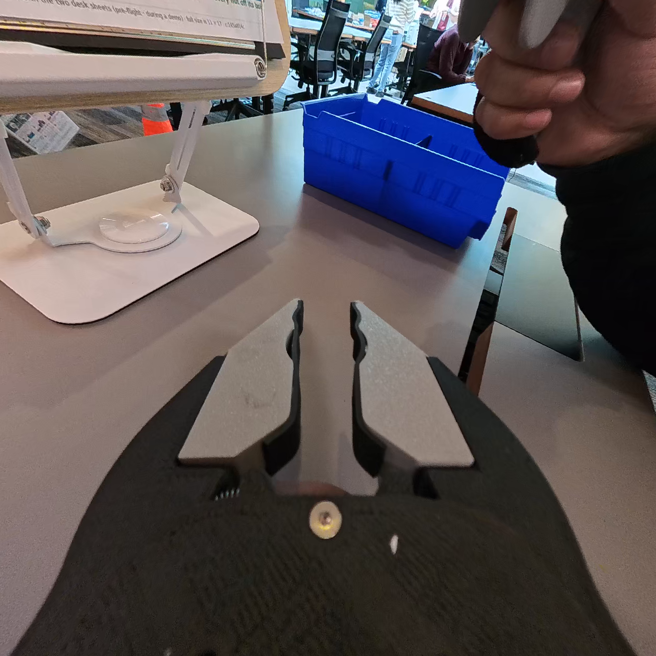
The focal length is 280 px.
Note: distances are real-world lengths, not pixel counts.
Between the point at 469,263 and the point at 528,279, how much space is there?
81 millimetres

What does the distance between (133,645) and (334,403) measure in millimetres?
176

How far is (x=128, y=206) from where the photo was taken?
0.316 meters

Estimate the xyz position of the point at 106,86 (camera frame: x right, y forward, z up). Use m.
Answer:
(-0.123, 0.153, 0.134)

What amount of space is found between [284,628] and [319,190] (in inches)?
19.06

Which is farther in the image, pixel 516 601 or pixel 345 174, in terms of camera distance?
pixel 345 174

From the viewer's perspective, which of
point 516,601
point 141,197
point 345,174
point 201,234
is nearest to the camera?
point 516,601

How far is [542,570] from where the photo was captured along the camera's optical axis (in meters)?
0.046

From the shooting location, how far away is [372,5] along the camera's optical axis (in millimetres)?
4784

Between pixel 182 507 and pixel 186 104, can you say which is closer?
pixel 182 507

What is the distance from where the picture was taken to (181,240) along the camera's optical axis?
296 mm

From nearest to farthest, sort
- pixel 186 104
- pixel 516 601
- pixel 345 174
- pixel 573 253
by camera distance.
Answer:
pixel 516 601
pixel 573 253
pixel 186 104
pixel 345 174

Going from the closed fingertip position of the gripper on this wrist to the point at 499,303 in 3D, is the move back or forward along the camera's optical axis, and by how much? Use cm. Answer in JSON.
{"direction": "forward", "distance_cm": 17.5}

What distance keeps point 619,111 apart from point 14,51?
303 millimetres

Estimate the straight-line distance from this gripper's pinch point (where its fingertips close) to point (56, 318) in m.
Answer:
0.216

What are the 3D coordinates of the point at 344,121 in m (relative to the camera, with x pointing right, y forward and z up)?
(0.022, 0.352, 0.264)

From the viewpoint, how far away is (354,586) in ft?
0.138

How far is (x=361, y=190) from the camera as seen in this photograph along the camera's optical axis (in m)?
0.407

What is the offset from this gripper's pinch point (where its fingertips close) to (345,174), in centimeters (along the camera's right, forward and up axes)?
(2.7, 25.0, 21.0)

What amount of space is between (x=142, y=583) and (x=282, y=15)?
0.383 meters

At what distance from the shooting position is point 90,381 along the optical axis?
0.618 ft

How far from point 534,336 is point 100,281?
433 millimetres

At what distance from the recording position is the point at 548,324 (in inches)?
12.55

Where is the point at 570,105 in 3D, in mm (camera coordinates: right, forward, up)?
(145, 165, 133)

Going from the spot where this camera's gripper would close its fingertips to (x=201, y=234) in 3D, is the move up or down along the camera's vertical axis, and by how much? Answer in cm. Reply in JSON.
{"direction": "up", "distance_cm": 9.0}

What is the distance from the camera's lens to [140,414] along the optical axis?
18.1cm
